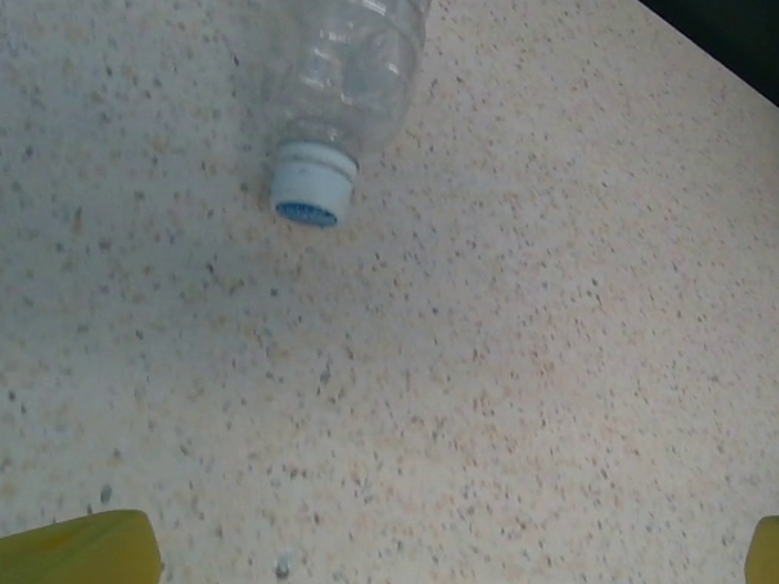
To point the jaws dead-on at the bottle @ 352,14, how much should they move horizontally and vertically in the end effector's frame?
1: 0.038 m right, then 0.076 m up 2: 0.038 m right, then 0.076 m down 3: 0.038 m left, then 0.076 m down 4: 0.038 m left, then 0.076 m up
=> 4
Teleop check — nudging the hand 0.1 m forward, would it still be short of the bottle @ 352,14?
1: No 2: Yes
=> 2
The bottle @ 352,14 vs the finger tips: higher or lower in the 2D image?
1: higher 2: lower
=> 1
